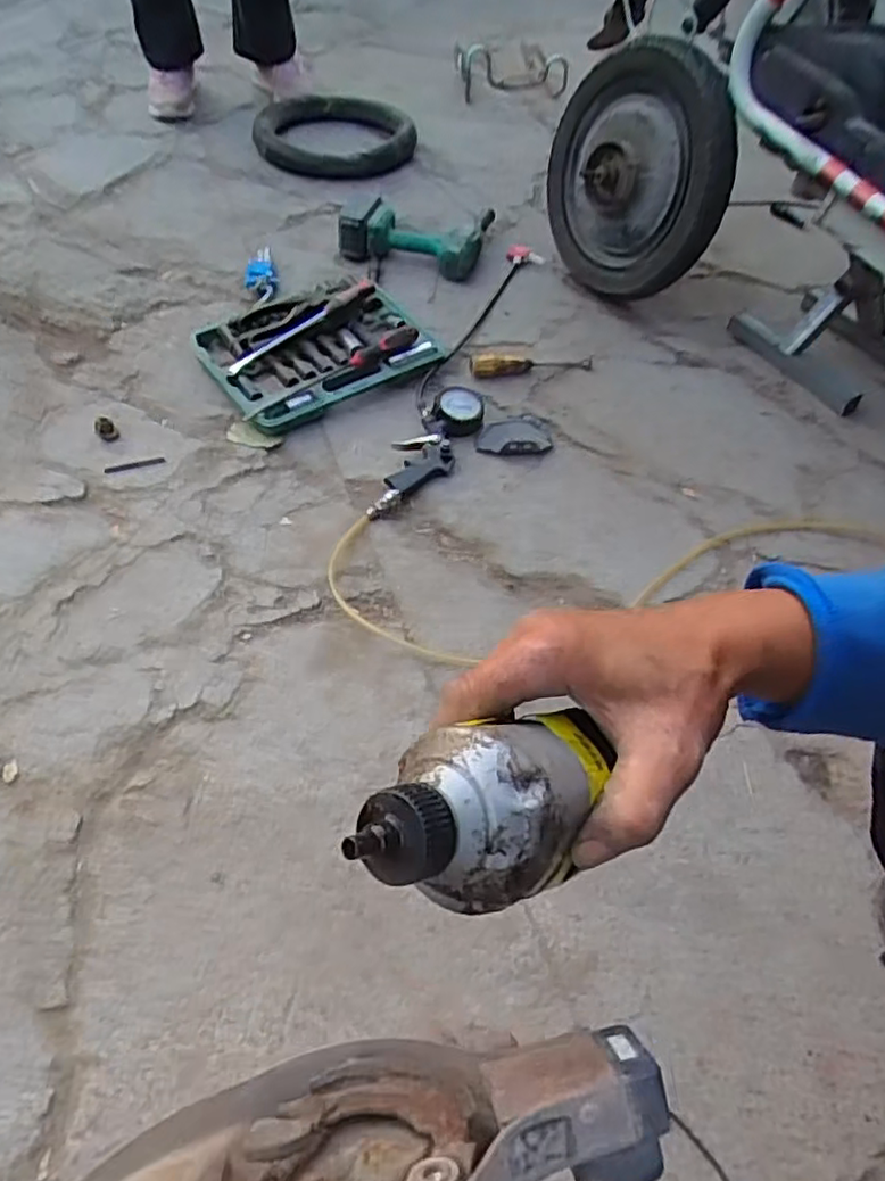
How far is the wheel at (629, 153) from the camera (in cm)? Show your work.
Edges: (640, 35), (640, 300)
True size ~ 42.9 cm
Size in the image = 300 - 35 = 265 px
Focal length ~ 750 px
Depth = focal length * true size / size in the image = 750 * 42.9 / 265 = 121.4 cm
